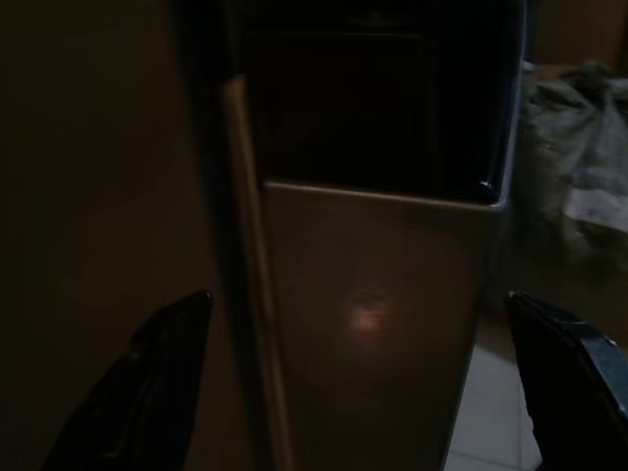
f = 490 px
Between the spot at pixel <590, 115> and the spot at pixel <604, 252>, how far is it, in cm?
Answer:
30.5 cm
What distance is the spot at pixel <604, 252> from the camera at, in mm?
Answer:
929 mm
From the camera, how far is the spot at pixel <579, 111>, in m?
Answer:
1.036 m
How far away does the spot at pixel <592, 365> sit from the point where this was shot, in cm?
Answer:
7.4 cm
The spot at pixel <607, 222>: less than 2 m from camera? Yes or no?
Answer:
yes
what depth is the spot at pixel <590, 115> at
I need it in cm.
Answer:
102.7 cm
